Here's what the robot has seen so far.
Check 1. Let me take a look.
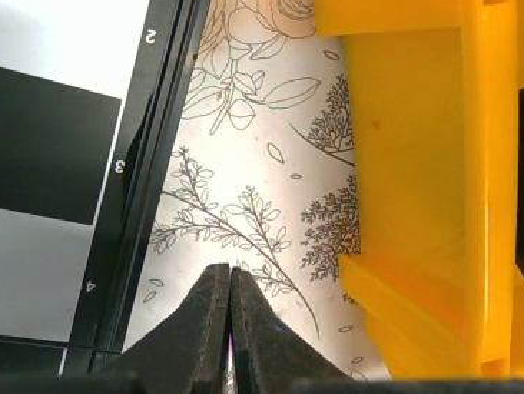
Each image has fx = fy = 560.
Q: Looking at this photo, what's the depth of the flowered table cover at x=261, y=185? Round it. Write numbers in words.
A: Nineteen centimetres
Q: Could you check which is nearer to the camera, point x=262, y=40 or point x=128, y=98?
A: Point x=128, y=98
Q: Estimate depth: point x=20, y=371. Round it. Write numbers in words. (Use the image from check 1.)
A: Fifteen centimetres
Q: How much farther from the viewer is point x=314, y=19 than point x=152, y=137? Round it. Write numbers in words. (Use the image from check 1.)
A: Three centimetres
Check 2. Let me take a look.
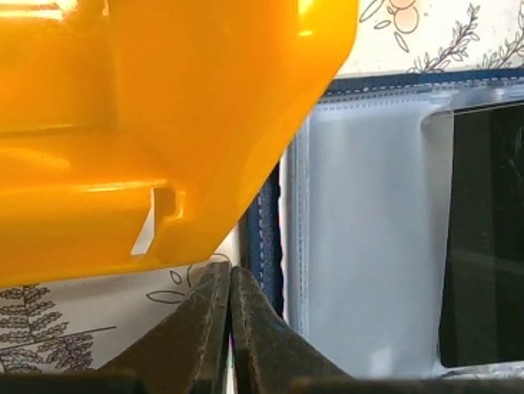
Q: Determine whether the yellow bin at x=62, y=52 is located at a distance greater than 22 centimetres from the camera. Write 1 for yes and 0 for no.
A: 0
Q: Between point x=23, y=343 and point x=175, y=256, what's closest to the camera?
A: Point x=175, y=256
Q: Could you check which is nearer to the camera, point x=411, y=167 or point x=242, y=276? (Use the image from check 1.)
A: Point x=242, y=276
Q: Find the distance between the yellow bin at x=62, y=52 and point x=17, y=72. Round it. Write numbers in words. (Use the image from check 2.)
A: One centimetre
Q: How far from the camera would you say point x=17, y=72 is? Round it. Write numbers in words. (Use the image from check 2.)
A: Twelve centimetres
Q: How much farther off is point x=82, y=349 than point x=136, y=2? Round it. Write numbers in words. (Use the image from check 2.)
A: Three centimetres
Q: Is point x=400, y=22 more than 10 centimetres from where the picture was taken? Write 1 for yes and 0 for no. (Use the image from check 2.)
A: 1
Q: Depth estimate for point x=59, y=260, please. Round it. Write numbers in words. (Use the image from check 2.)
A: Ten centimetres
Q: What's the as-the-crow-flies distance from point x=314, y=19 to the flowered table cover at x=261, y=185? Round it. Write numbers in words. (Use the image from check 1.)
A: Six centimetres
